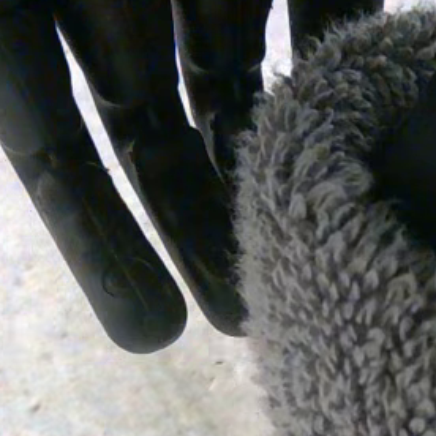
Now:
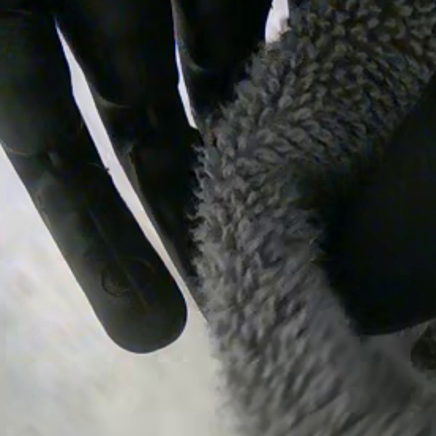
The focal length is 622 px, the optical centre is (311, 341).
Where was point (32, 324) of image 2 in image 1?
out of view
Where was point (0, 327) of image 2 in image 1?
out of view
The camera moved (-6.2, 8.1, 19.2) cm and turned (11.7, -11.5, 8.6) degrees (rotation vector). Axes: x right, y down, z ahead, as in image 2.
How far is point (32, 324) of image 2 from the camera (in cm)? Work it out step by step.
In image 1: out of view, so can't triangulate
Depth ≈ 58.6 cm
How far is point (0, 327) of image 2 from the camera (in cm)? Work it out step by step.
In image 1: out of view, so can't triangulate
Depth ≈ 57.9 cm
